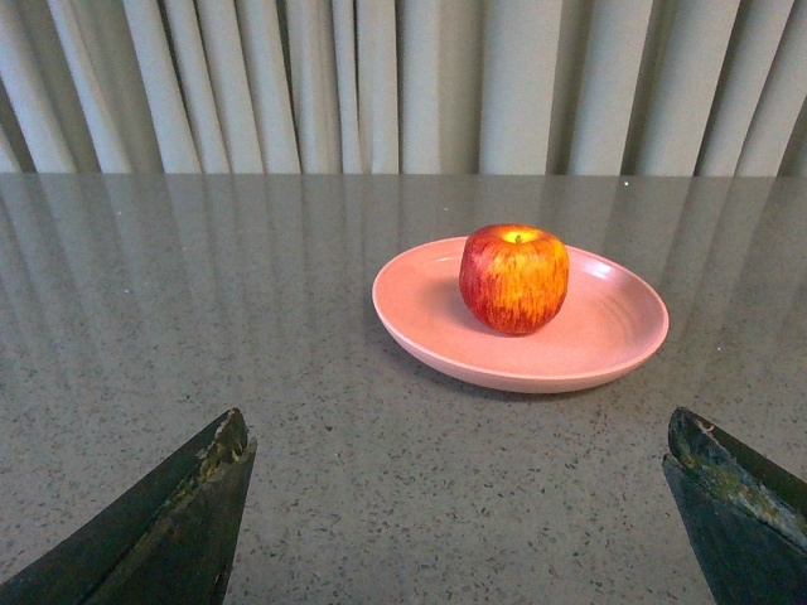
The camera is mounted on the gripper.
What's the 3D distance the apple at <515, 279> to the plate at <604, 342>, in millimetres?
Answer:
80 millimetres
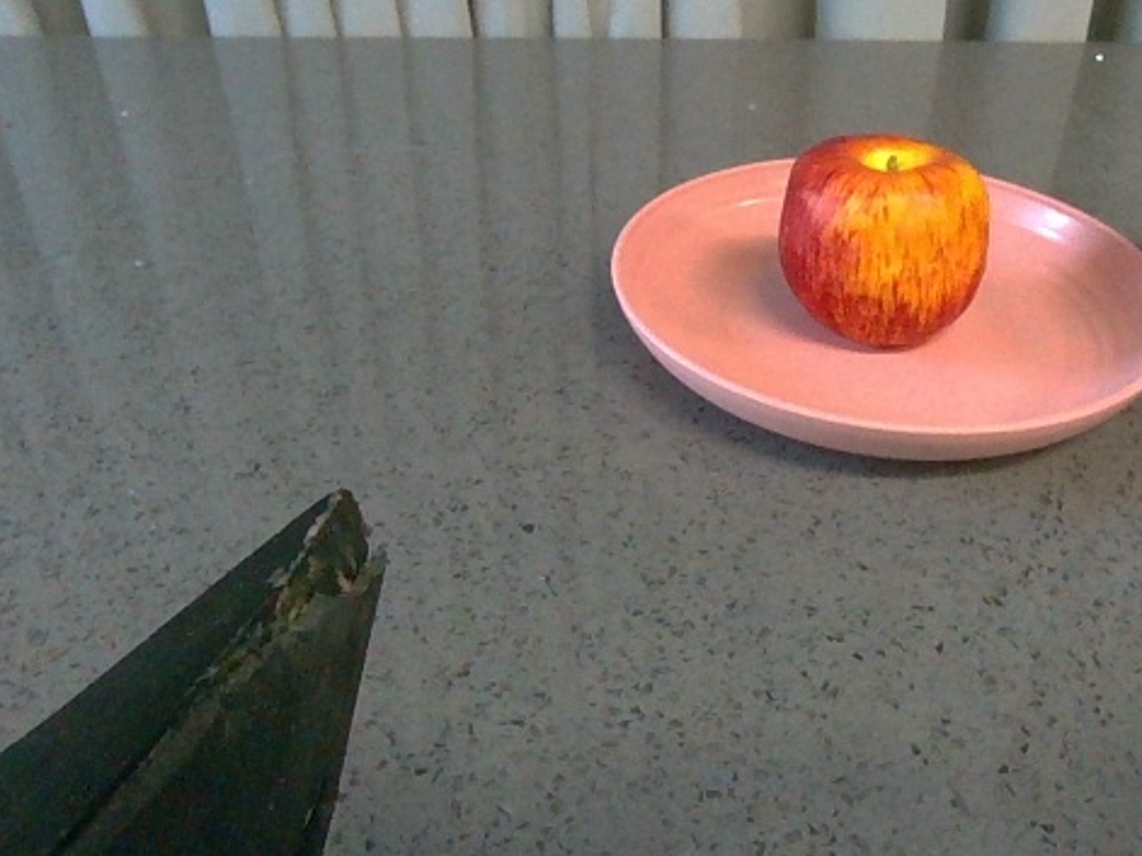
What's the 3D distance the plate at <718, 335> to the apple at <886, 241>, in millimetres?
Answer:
71 millimetres
